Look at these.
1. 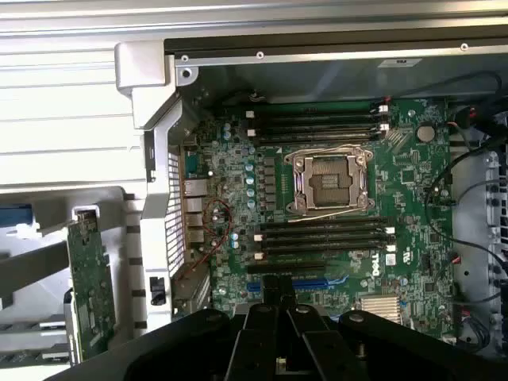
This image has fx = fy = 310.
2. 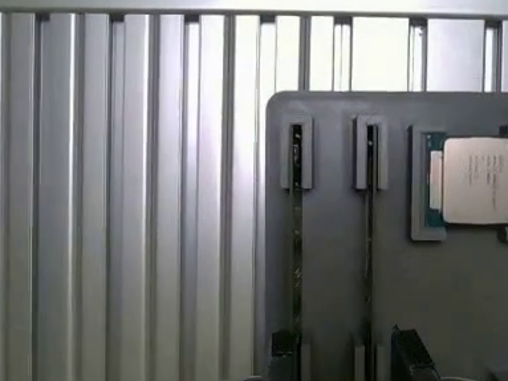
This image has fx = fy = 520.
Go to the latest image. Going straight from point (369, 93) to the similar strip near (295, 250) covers 88 mm.
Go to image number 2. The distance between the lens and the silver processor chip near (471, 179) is 245 mm.
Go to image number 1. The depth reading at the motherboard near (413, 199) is 360 mm.
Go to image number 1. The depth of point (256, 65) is 234 mm.
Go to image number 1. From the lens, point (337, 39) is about 212 mm away.
